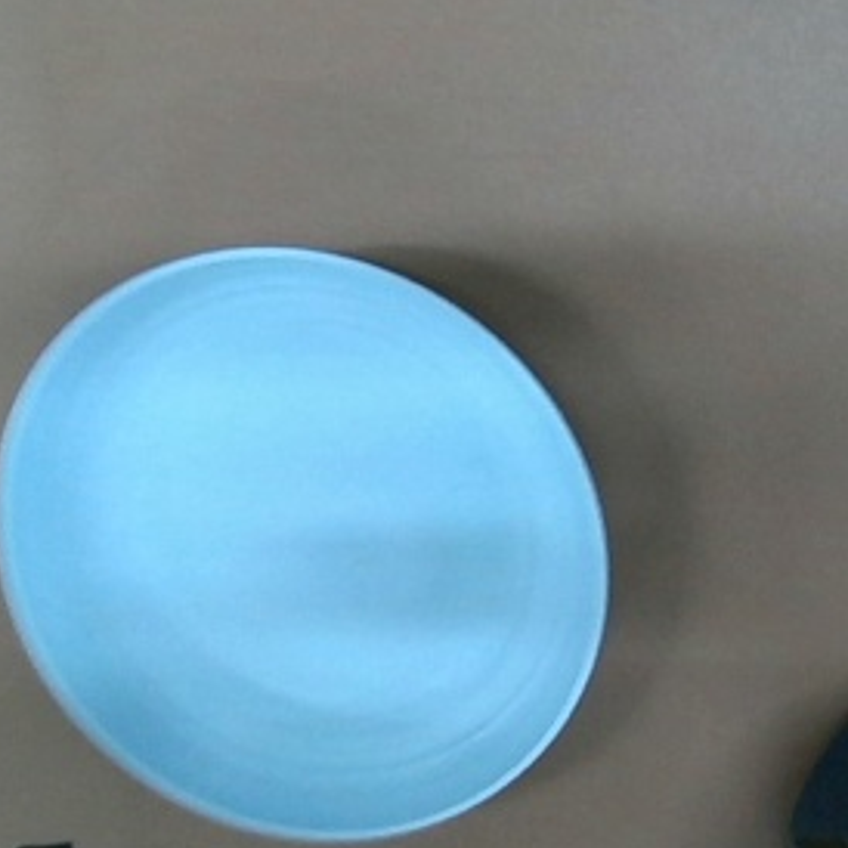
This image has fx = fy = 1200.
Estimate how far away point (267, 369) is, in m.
0.394
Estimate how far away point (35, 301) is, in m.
0.406
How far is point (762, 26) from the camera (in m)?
0.348
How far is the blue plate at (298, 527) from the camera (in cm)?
40.0
